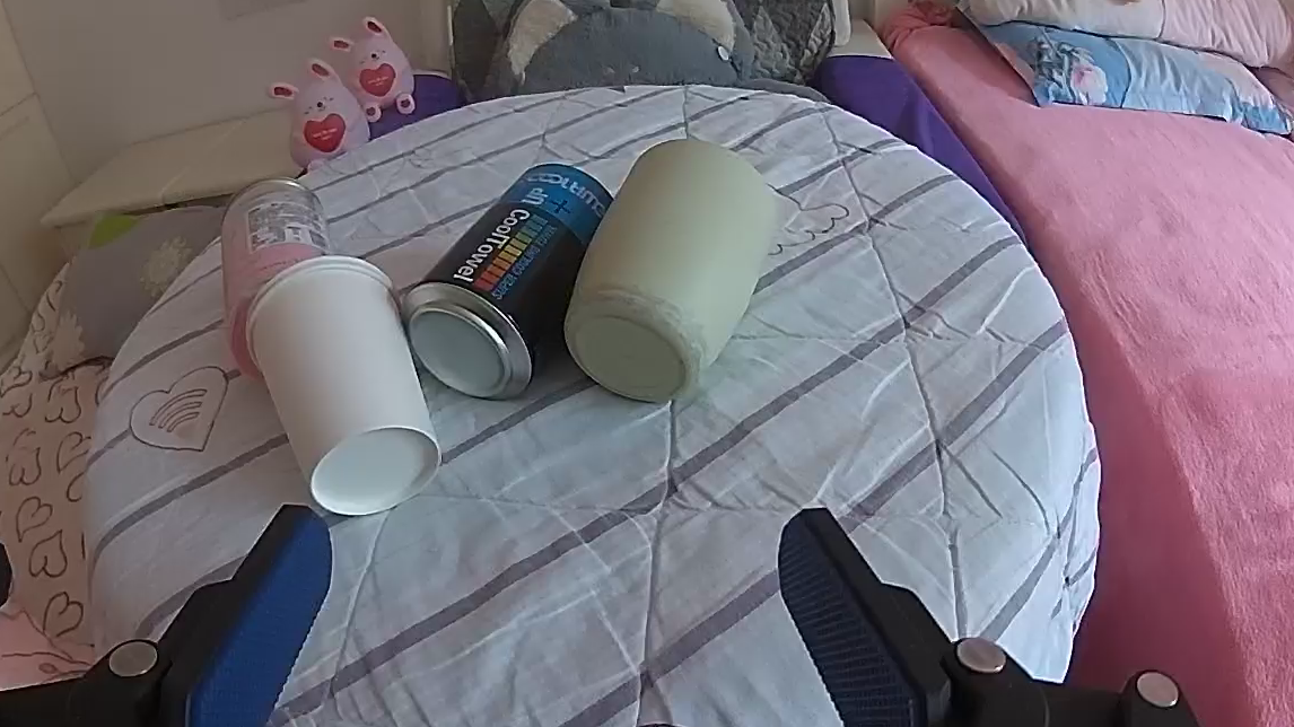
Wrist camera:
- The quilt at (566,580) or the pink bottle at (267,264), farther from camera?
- The more distant is the pink bottle.
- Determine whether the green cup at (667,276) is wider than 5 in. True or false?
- false
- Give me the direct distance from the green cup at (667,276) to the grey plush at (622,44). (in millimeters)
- Looks like 833 mm.
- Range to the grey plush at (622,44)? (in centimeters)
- Approximately 98.4 cm.
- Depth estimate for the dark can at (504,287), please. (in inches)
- Depth: 11.1 in.
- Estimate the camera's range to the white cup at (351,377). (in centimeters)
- Roughly 25.4 cm from the viewpoint.
